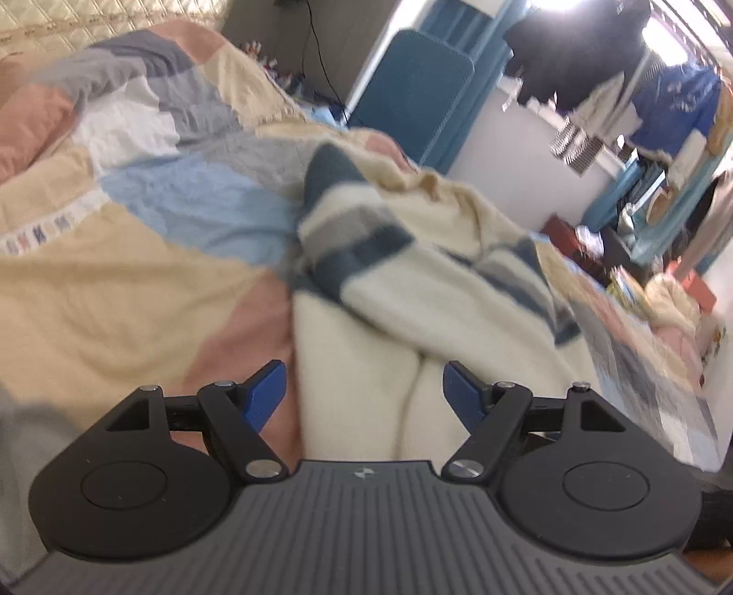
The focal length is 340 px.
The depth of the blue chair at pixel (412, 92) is 116.3 centimeters.
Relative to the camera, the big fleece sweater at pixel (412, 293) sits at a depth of 32.4 centimeters.
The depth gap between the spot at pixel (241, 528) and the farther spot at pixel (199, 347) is 16.8 centimeters.
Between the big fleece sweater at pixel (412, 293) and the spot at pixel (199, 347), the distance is 19.6 centimeters.
